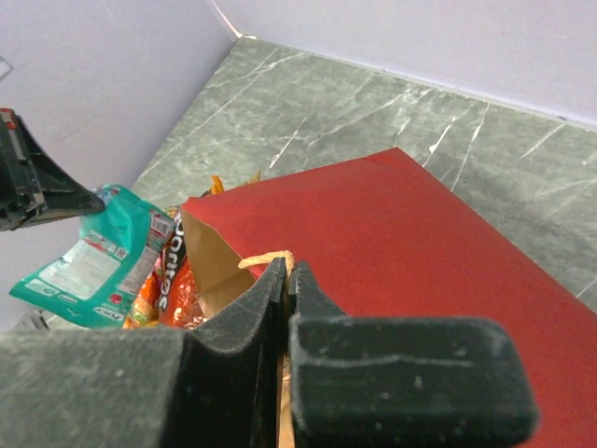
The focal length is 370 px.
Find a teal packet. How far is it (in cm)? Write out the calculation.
Location: (90, 287)
Opposite edges: (61, 317), (129, 191)
Apparent span = sqrt((129 - 61)^2 + (317 - 191)^2) = 143 px
Physical span ≈ 15.3 cm
Distance from the camera = focal length * physical span / apparent span = 370 * 15.3 / 143 = 39.6 cm
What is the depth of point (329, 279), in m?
0.234
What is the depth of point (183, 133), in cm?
74.2
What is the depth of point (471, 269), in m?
0.270
